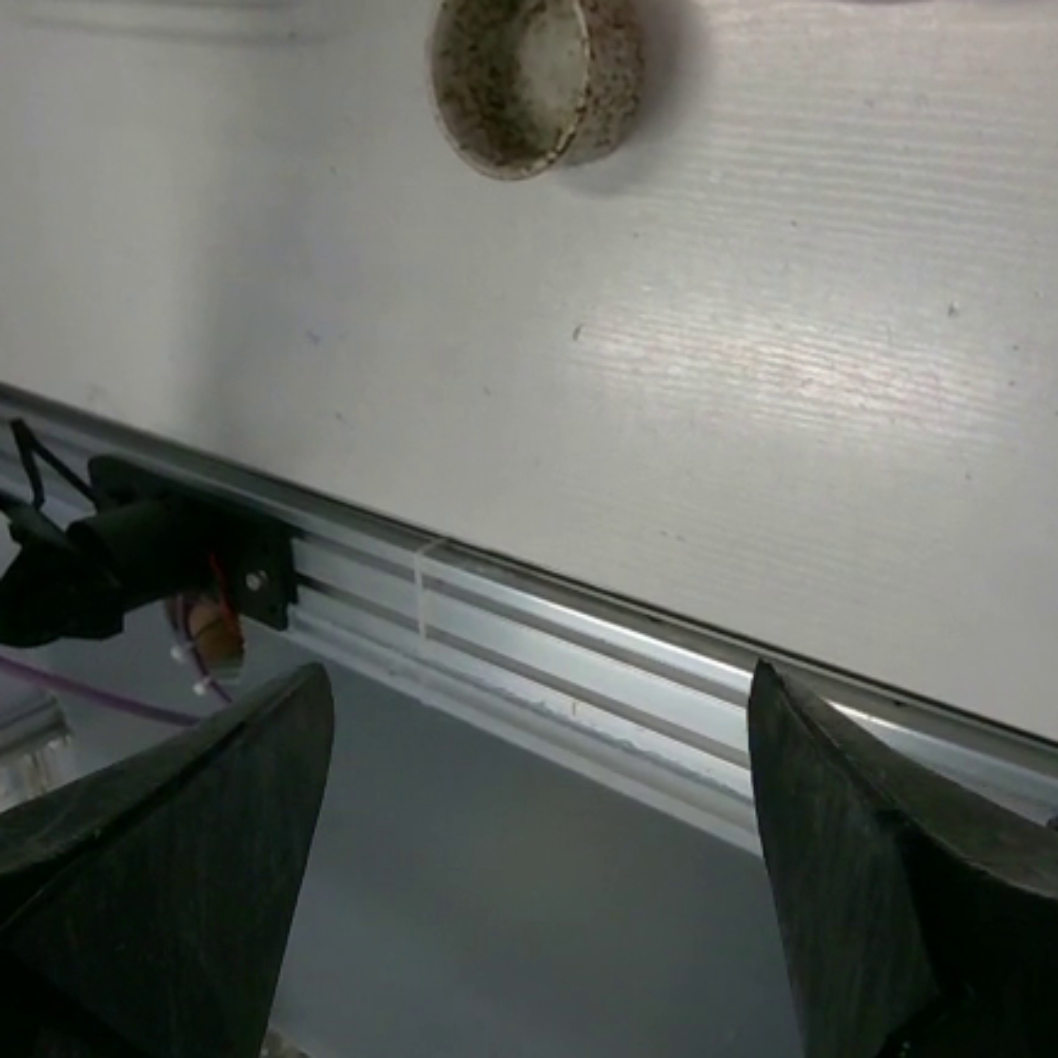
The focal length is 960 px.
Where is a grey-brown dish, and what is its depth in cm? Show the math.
Position in the image: (537, 69)
Opposite edges: (432, 85), (639, 85)
Span in the image = 639 - 432 = 207 px
True span ≈ 7.5 cm
Distance from the camera = focal length × true span / span in the image = 960 × 7.5 / 207 = 34.8 cm
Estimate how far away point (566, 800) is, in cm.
48.6
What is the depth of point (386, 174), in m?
0.418
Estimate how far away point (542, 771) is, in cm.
48.9
